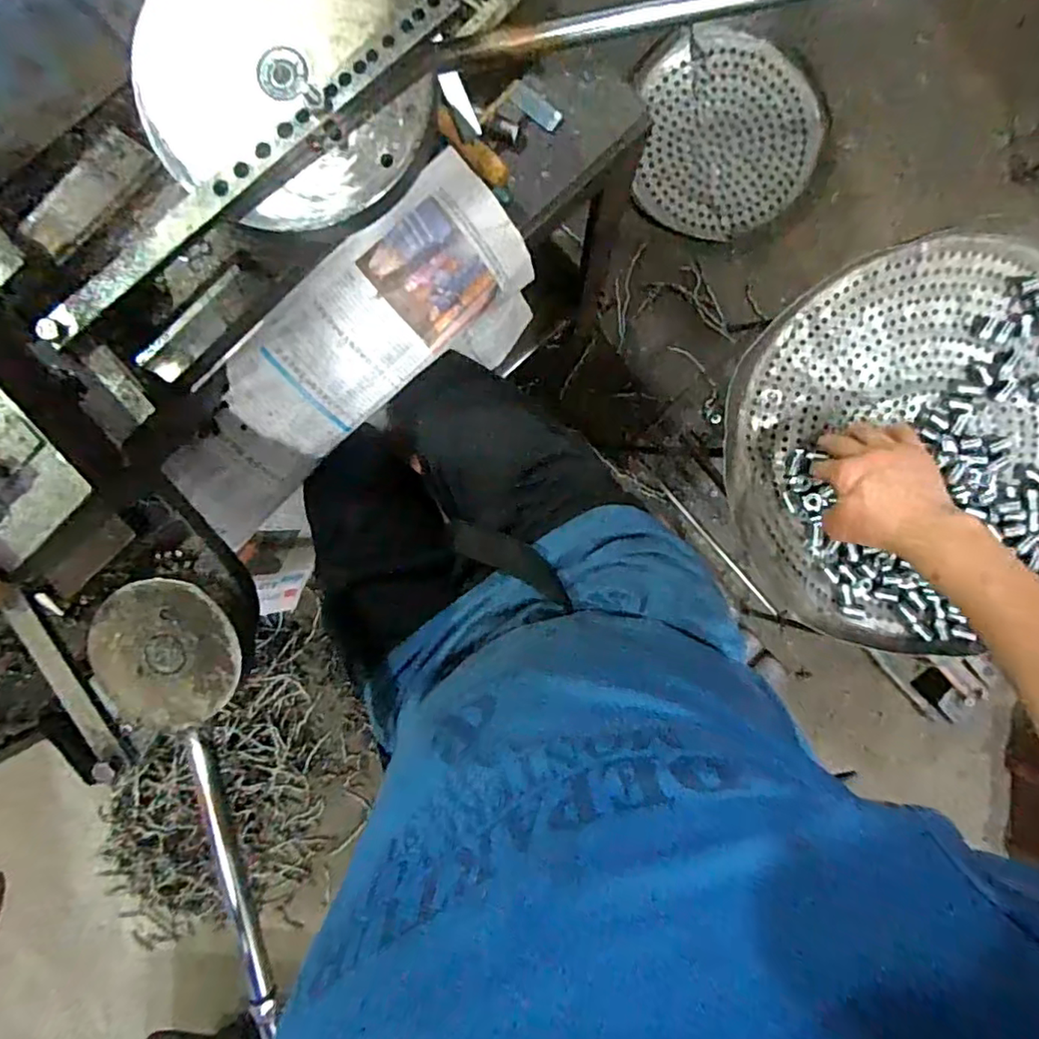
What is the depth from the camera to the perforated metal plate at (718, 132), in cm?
115.8
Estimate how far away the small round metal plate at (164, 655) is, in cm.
38.3
